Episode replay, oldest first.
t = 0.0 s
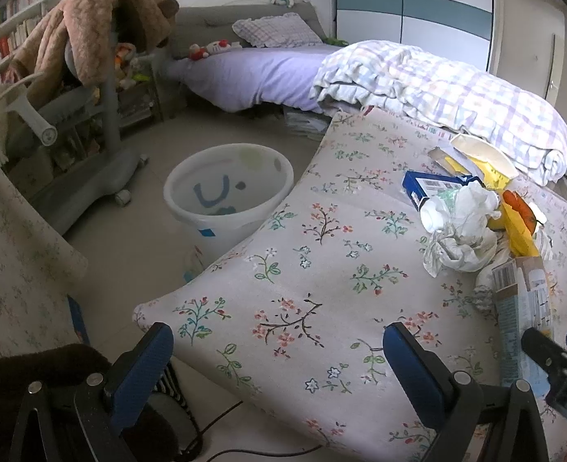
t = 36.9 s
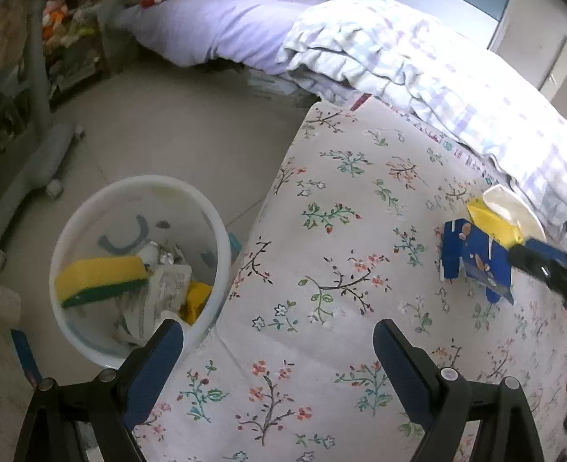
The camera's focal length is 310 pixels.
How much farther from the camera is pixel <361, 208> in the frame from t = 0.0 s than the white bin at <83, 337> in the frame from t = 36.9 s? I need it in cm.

12.0

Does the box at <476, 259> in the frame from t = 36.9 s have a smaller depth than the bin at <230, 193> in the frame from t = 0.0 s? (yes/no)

yes

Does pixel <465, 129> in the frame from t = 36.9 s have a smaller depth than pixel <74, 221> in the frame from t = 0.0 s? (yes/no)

yes

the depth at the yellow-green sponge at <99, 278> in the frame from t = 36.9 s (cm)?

17.7

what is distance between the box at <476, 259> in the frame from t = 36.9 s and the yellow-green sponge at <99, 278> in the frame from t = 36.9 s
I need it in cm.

35.4

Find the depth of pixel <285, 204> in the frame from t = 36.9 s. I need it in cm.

23.5

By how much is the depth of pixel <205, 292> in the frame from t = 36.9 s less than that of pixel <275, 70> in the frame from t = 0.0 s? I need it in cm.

57.9

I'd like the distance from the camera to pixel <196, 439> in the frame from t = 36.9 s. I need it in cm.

12.1

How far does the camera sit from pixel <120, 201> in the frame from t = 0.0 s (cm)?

81.9

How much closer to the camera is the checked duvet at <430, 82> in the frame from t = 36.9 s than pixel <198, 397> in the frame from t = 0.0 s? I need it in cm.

9.6

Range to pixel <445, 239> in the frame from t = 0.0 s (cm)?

20.0

